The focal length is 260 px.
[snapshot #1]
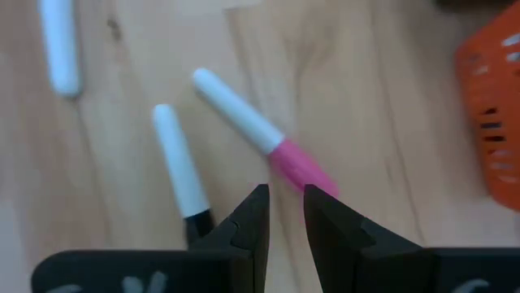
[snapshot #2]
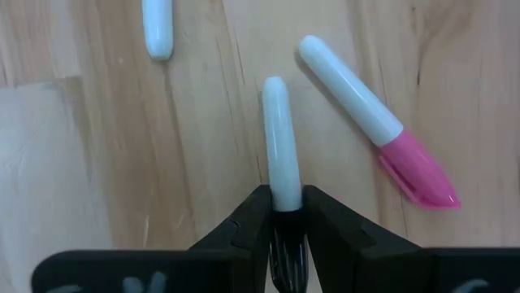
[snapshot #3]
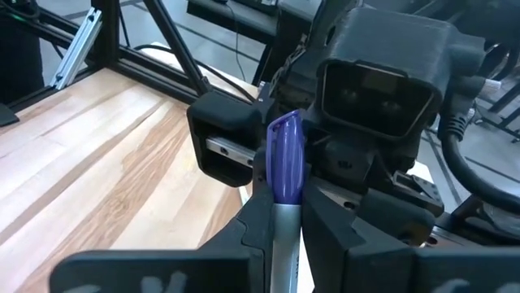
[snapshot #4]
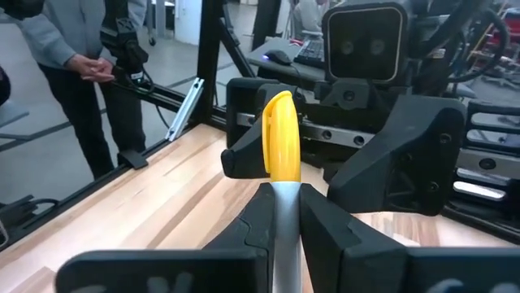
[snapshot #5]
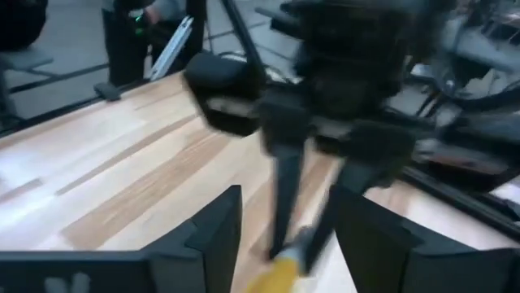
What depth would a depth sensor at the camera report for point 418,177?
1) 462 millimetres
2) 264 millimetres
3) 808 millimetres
1
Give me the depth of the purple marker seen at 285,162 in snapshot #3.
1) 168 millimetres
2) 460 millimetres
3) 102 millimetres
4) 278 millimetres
3
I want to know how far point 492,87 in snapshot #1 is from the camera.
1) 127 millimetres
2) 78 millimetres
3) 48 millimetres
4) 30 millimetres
1
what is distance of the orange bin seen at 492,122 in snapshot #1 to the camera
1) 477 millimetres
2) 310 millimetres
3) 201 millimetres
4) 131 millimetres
4
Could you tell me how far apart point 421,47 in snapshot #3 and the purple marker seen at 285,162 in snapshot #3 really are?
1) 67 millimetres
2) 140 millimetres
1
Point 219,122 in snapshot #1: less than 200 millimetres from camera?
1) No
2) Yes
2
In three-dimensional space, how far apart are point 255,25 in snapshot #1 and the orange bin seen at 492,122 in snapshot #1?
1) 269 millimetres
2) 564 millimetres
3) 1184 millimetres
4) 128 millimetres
4
